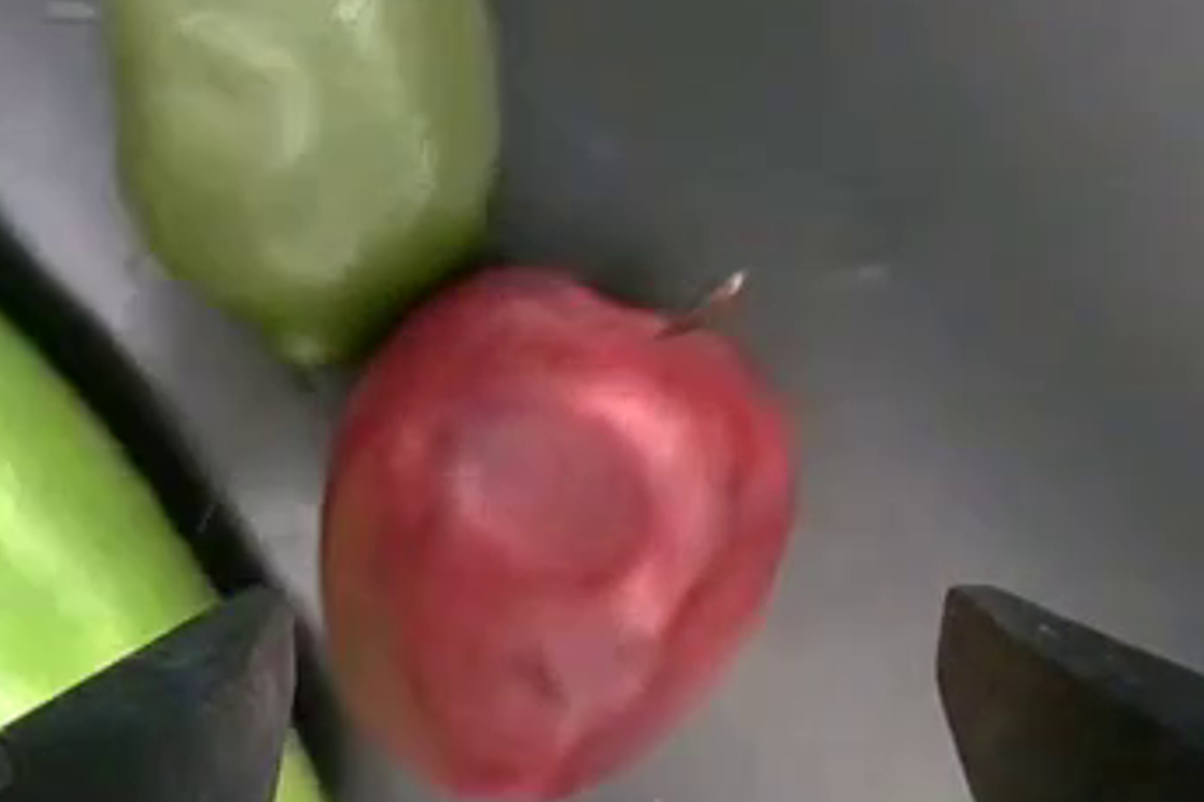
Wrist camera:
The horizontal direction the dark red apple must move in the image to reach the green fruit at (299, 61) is left.
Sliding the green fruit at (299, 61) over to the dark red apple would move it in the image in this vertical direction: down.
